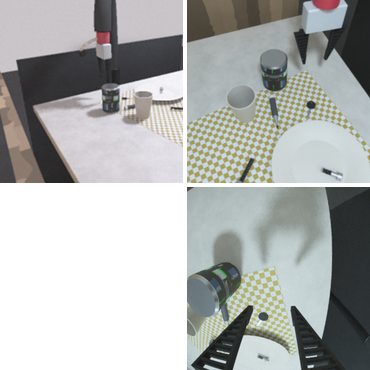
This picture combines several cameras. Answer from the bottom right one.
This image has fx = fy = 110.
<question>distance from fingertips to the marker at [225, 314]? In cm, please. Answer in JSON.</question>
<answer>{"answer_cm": 16.8}</answer>
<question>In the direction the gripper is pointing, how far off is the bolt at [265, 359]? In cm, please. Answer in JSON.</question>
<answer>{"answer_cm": 7.3}</answer>
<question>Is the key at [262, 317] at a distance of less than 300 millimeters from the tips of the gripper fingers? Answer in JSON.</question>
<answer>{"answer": true}</answer>
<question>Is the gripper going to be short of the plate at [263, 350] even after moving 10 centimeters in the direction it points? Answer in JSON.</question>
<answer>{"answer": false}</answer>
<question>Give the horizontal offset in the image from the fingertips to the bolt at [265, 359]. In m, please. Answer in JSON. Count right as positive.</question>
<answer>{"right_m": -0.040}</answer>
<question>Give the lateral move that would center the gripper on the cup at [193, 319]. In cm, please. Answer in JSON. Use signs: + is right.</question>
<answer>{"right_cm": -18.5}</answer>
